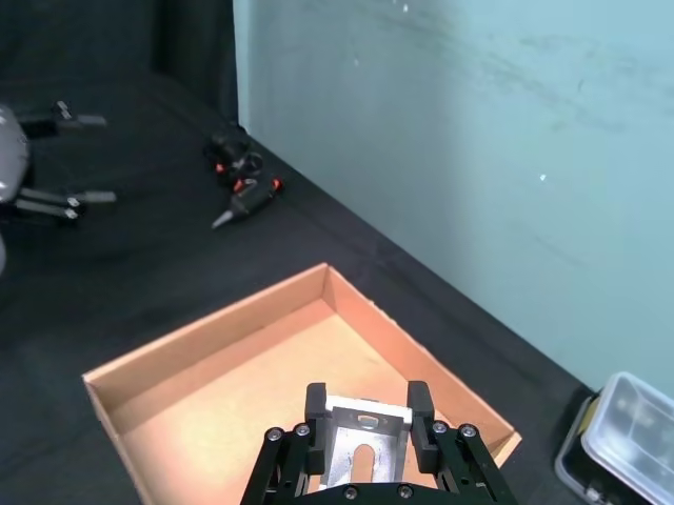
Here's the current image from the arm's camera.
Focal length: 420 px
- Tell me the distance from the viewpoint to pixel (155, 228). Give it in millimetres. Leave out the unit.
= 423
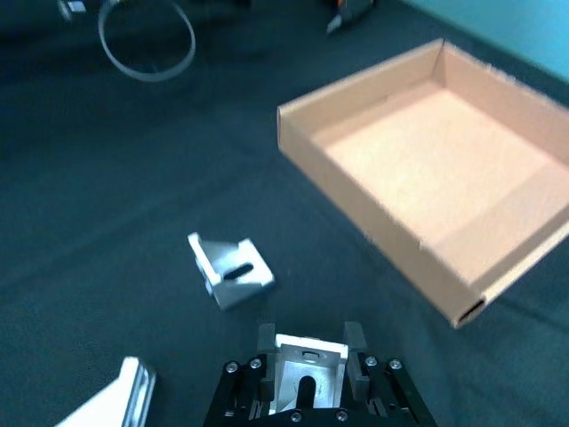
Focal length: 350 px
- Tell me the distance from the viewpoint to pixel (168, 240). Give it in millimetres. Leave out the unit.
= 253
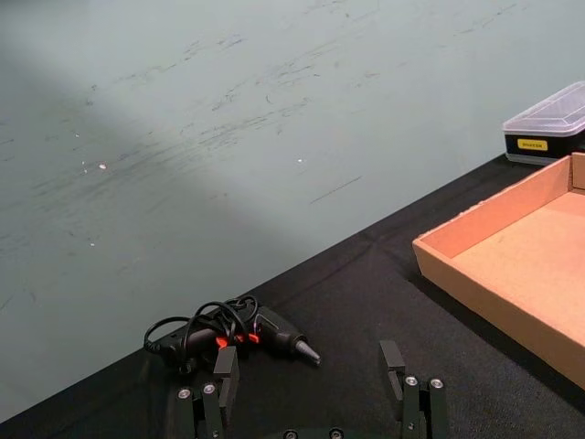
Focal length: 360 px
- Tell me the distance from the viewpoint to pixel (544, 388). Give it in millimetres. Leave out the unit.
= 219
